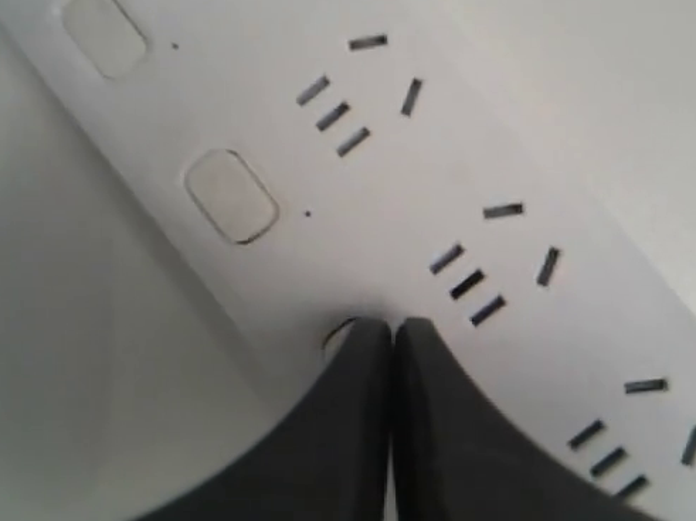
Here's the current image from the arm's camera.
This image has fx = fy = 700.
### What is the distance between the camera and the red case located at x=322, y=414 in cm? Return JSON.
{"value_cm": null}

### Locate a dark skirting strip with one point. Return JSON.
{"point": null}

